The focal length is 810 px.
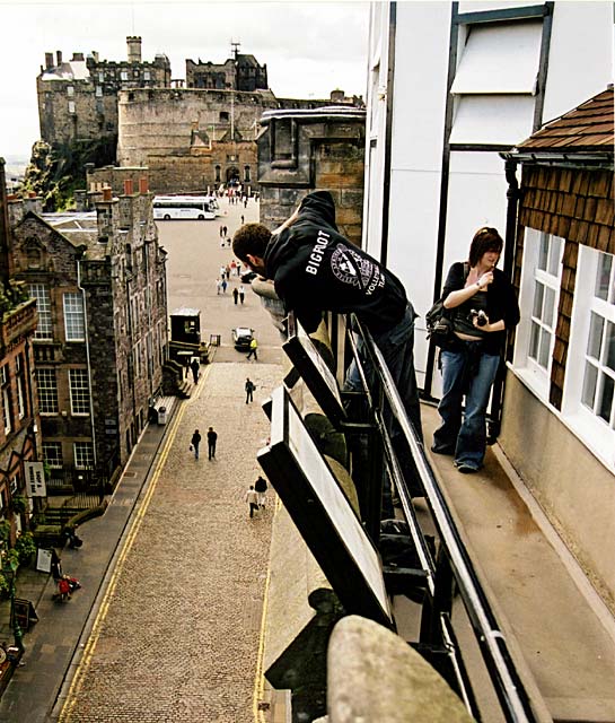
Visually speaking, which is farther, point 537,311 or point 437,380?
point 437,380

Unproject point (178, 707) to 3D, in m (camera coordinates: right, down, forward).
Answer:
(-2.34, 6.28, 14.67)

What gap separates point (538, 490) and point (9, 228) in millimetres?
22354

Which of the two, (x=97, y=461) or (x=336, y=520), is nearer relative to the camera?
(x=336, y=520)

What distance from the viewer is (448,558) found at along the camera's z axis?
1.87m

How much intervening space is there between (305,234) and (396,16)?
14.7ft

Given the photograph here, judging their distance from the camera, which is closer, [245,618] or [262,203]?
[262,203]

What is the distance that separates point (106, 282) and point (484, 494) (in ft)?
72.5

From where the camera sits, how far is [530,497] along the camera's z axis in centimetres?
552

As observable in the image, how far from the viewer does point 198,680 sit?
15.5 metres

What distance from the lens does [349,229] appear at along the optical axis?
12.6 m

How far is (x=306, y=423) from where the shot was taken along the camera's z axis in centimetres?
325

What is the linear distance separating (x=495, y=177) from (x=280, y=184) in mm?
6611

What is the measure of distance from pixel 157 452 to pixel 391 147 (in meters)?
22.9

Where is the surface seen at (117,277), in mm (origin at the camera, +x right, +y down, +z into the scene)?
(-6297, -2792, 26844)

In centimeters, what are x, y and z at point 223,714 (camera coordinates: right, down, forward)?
(-149, 630, 1444)

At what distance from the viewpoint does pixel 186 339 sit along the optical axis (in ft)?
133

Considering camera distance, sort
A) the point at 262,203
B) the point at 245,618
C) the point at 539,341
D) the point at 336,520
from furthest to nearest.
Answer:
the point at 245,618, the point at 262,203, the point at 539,341, the point at 336,520

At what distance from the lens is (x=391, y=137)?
7.60 m

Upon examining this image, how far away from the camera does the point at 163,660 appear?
16.2 m

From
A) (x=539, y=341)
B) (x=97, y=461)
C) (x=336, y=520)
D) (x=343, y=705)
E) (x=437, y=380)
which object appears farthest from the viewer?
(x=97, y=461)

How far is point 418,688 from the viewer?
103 cm

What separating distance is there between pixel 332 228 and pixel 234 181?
77334mm
